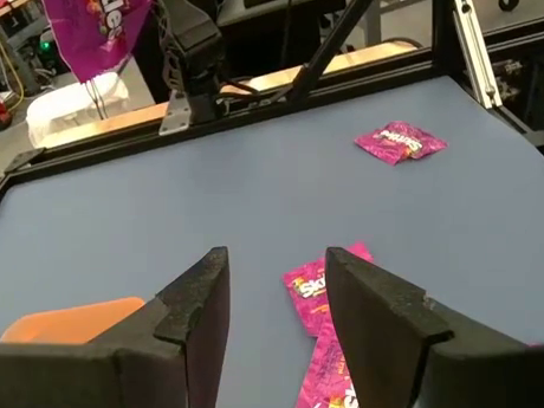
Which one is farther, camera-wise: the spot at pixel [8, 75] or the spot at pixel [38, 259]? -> spot at pixel [8, 75]
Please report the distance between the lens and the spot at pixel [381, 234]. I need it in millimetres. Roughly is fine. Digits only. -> 371
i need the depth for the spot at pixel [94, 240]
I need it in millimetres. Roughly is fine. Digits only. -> 464
